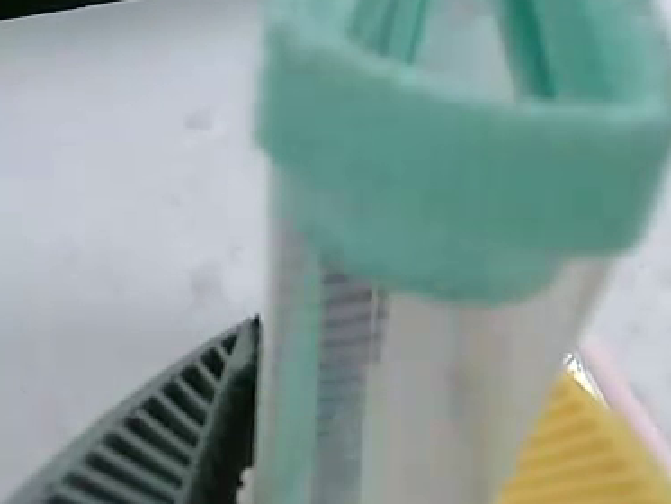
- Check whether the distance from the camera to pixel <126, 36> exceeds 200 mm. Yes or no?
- yes
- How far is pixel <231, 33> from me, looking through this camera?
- 429 mm
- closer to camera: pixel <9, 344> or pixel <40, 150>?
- pixel <9, 344>
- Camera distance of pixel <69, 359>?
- 289 mm
